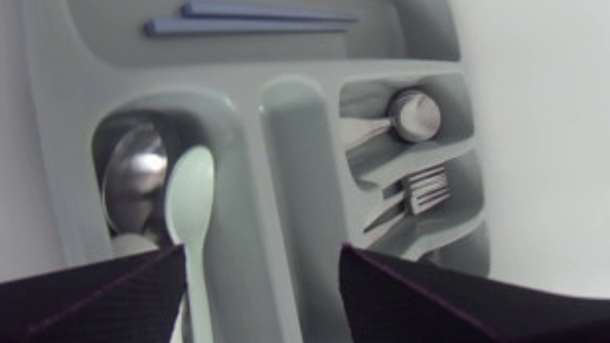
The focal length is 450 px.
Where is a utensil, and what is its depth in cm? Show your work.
Pixel: (135, 178)
Endpoints: (115, 228), (153, 125)
Size in the image = sqrt((153 - 115)^2 + (228 - 125)^2) = 110 px
True size: about 3.8 cm
Depth = focal length * true size / size in the image = 450 * 3.8 / 110 = 15.5 cm
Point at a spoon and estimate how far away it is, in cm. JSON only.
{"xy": [192, 184], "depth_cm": 15.8}
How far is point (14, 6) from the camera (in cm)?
13.6
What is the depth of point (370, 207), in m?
0.212
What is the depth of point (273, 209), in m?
0.163
